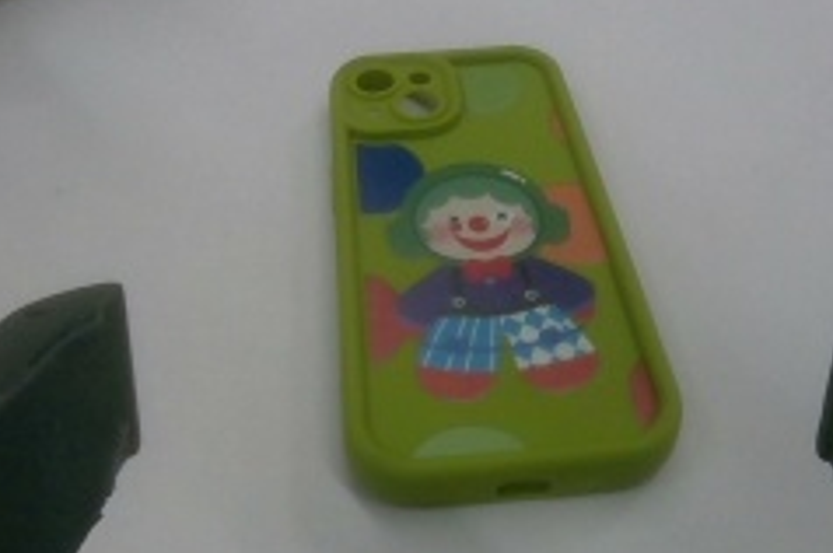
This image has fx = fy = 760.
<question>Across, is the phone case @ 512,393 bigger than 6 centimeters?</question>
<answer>yep</answer>
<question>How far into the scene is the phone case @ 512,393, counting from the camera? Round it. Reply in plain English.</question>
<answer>The depth of the phone case @ 512,393 is 0.17 meters.</answer>
